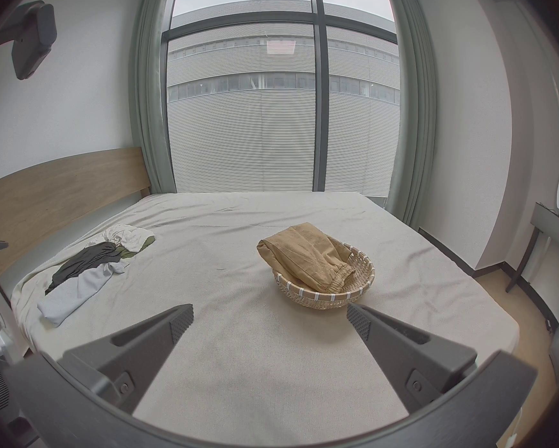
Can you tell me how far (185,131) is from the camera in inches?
49.98

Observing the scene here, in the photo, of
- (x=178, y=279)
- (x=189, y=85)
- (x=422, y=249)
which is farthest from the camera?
(x=189, y=85)

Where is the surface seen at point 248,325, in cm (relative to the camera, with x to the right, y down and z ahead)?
(-6.6, 22.2, 32.8)

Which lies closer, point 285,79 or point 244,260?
point 244,260

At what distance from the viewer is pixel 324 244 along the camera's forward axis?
511 millimetres

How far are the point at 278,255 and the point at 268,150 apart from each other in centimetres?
122.4

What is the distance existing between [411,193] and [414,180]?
117 millimetres

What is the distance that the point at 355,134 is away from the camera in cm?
124.2

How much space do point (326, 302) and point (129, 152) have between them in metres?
1.711

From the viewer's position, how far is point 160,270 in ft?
1.545

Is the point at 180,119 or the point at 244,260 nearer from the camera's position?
the point at 244,260

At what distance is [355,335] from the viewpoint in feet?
0.977

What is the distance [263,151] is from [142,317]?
1.409 metres

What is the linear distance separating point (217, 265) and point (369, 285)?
440 mm

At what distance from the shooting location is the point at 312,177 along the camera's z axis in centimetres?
150.1

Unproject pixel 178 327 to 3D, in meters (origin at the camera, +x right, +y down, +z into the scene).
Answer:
(-0.052, 0.054, 0.070)

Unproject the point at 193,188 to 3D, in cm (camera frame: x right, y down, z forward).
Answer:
(-83.8, -34.2, 147.4)

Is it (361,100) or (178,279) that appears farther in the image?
(361,100)

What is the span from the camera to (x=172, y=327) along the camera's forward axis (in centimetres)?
6.4

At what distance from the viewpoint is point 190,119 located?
1.232 meters

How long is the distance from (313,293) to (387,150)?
1.549 metres

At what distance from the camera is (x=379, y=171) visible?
53.41 inches

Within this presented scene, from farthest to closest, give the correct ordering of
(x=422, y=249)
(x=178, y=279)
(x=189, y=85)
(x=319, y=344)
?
(x=189, y=85) → (x=422, y=249) → (x=178, y=279) → (x=319, y=344)
